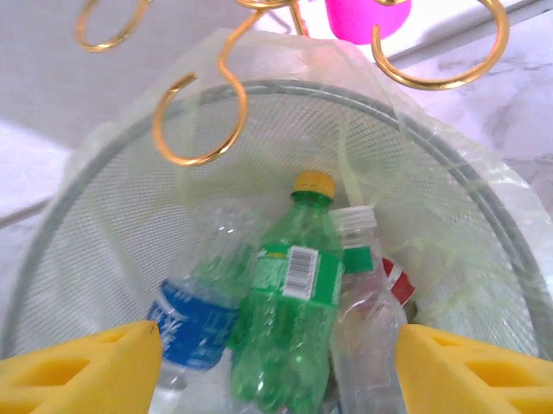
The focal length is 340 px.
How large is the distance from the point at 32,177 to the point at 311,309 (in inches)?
21.30

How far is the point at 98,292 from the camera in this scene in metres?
0.227

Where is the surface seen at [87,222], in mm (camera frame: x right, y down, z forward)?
(-118, 8, 211)

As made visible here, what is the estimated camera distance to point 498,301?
0.442 feet

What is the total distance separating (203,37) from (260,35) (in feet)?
0.785

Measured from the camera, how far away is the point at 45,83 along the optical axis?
1.267 feet

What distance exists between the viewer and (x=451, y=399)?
0.215 ft

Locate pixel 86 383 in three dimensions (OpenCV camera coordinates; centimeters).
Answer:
(-3.4, 3.1, 6.0)

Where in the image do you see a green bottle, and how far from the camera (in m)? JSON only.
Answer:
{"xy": [289, 319], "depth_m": 0.205}

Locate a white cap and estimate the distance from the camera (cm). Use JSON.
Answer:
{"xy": [354, 219], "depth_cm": 24.8}

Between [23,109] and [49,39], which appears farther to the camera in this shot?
[23,109]

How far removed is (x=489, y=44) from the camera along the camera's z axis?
44.1 cm

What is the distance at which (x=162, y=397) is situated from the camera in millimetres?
241

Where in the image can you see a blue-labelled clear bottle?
(194, 323)

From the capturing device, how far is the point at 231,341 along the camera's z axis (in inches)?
9.64

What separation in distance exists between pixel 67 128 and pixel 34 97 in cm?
6.4

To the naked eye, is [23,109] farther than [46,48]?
Yes

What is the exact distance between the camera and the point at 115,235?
0.228m

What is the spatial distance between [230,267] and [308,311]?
0.229ft

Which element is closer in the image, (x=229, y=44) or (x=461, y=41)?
(x=229, y=44)
